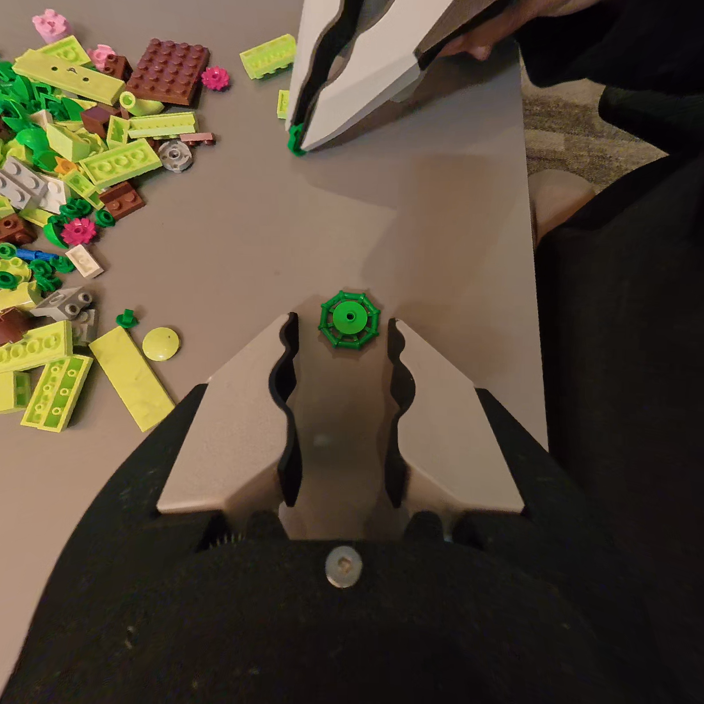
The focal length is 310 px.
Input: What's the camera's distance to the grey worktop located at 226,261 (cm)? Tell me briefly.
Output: The camera is separated from the grey worktop located at 226,261 by 15.7 centimeters.
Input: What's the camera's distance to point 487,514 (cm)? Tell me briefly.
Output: The camera is separated from point 487,514 by 6.2 centimeters.
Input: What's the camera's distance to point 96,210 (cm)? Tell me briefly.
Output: The camera is separated from point 96,210 by 15.8 centimeters.
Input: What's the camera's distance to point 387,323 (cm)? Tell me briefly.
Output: The camera is separated from point 387,323 by 15.6 centimeters.
